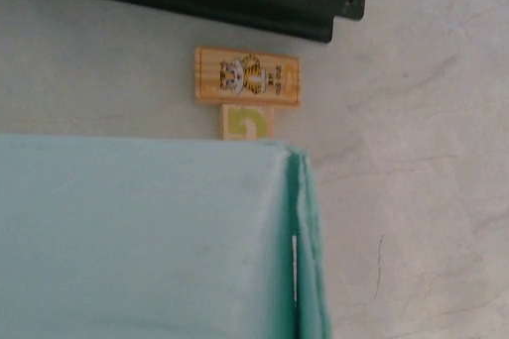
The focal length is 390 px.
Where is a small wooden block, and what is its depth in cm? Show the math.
Pixel: (240, 77)
Opposite edges: (195, 74), (299, 80)
Span in the image = sqrt((299 - 195)**2 + (80 - 74)**2) = 104 px
Real span ~ 5.8 cm
Depth = focal length * real span / span in the image = 390 * 5.8 / 104 = 21.8 cm
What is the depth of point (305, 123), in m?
0.243
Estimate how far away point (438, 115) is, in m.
0.275
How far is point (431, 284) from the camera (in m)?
0.287
